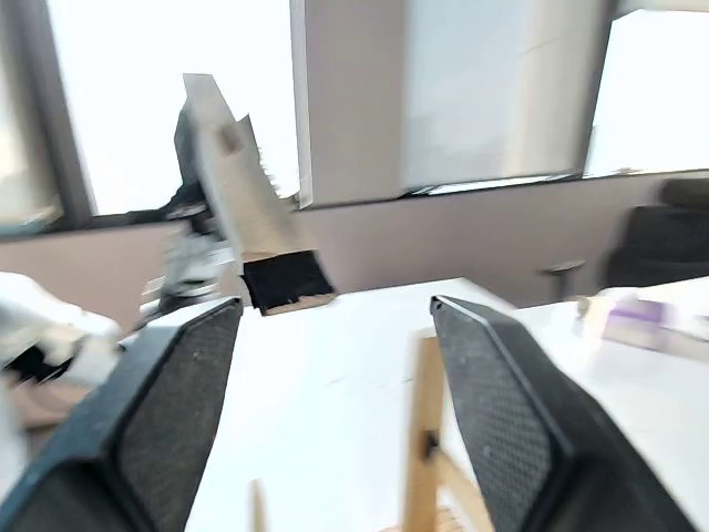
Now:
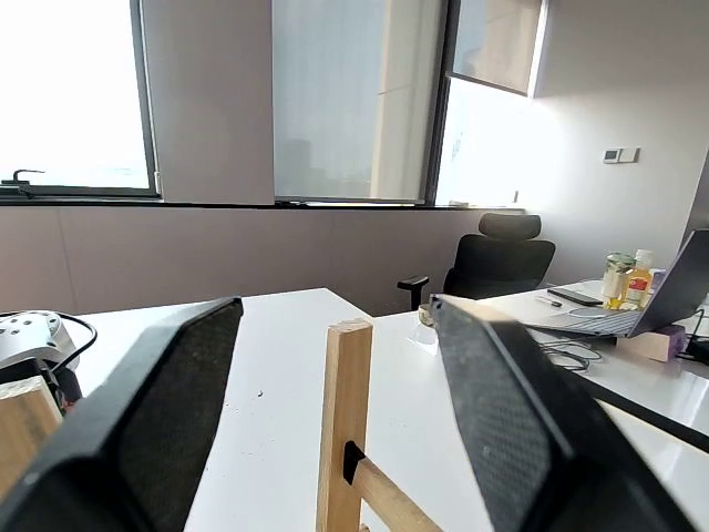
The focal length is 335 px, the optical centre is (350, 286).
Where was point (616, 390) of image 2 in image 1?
out of view
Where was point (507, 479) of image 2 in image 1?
on the gripper
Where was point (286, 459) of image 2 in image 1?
[451, 435]
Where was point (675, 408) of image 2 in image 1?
out of view
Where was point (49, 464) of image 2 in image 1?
on the gripper
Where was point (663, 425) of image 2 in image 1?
out of view
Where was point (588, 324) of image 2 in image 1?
out of view
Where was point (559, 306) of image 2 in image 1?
out of view
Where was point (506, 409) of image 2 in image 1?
on the gripper
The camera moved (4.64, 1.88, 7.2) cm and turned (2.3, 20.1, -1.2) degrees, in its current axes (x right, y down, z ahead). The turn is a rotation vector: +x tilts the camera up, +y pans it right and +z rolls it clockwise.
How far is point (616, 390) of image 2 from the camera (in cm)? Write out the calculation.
Same point in image 1: out of view, so can't triangulate
Depth by eye: about 59.0 cm
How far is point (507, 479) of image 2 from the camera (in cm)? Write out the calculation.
Same point in image 1: it moves with the camera, so can't triangulate
Depth by eye: about 6.3 cm
